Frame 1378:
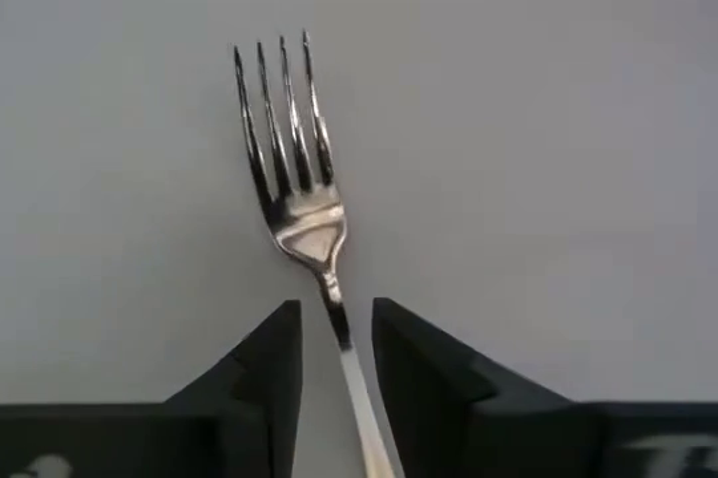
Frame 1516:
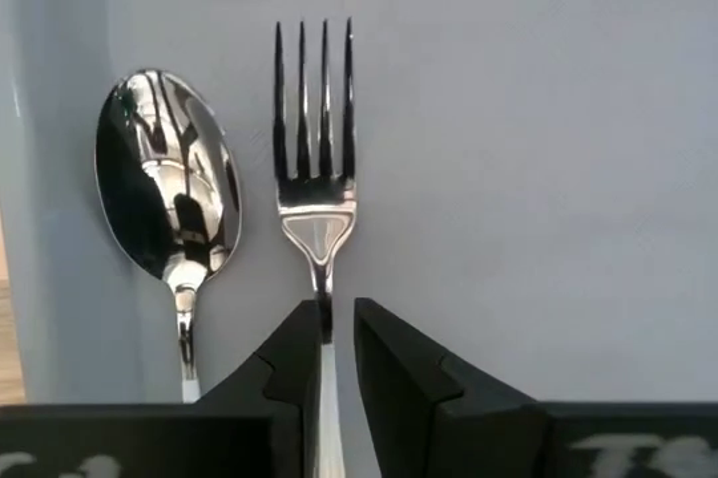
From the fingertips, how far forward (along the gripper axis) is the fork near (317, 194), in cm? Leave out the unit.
1
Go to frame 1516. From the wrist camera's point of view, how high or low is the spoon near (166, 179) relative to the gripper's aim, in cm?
3 up
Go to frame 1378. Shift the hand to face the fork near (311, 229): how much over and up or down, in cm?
1 to the left, then 2 up
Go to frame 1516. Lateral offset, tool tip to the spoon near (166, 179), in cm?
4 to the left
